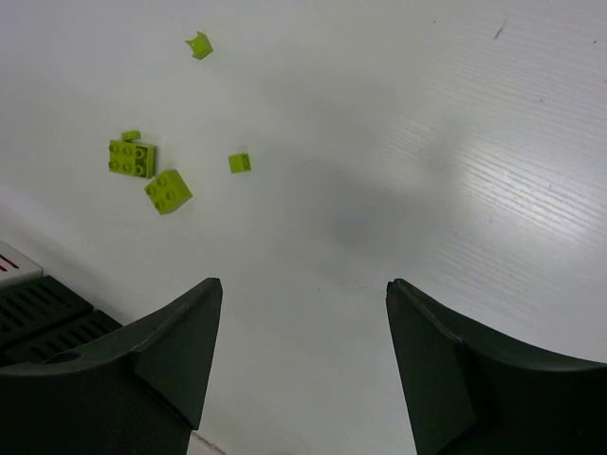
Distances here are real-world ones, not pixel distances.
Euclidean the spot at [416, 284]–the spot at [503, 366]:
258 millimetres
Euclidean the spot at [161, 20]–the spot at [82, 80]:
113 millimetres
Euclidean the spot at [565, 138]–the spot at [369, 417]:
287 millimetres
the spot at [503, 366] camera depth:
64 millimetres
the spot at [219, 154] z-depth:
350 millimetres
